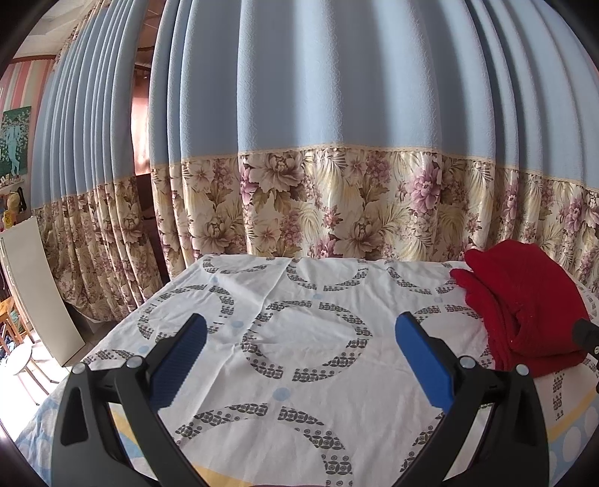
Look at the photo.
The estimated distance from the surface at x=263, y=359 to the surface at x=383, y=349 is 14.1 cm.
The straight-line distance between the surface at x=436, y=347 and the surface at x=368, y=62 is 66.0 cm.
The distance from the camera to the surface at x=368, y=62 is 44.8 cm.
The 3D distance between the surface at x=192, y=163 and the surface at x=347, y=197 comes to 45.7 cm.
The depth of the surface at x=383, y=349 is 24.1 cm.
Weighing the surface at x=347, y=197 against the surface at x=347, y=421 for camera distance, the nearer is the surface at x=347, y=421.
